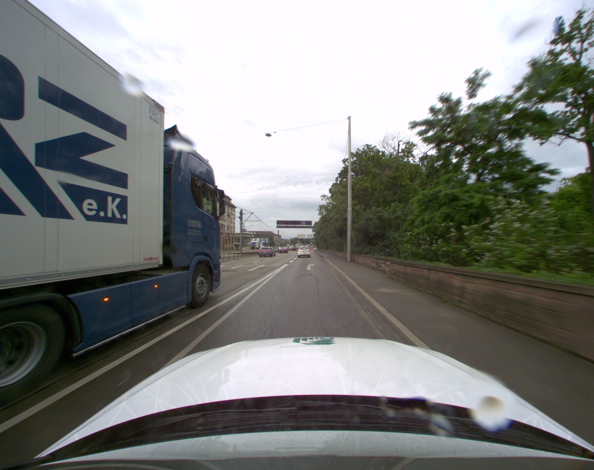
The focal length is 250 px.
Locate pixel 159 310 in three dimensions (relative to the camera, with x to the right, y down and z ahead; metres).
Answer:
(-2.53, 1.38, 4.78)

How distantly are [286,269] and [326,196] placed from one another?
1159 inches

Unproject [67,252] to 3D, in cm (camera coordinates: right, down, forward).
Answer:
(-268, 20, 311)

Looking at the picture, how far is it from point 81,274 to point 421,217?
35.0ft

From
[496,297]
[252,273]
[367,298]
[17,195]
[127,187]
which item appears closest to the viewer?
[17,195]

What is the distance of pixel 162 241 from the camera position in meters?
4.88

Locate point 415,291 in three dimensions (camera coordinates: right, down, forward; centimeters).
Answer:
(344, 161, 708)

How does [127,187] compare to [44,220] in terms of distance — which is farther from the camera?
[127,187]

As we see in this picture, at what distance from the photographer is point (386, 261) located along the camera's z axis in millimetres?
11937

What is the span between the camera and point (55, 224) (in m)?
2.98

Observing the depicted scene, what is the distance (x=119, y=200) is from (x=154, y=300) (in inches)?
72.1

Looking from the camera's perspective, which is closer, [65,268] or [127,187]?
[65,268]

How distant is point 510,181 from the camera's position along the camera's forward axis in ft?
32.6

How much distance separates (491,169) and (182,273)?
12543 millimetres

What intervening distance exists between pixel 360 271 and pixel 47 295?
1096 centimetres

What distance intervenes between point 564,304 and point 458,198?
6.53m

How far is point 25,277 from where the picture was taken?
8.83ft

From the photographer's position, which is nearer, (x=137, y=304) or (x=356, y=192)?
(x=137, y=304)

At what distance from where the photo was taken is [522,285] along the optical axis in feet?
12.6

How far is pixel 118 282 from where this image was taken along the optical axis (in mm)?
3750

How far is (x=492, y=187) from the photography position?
9046 mm

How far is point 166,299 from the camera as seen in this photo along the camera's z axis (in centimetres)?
498

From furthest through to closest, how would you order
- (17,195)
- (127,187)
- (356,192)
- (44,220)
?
(356,192)
(127,187)
(44,220)
(17,195)
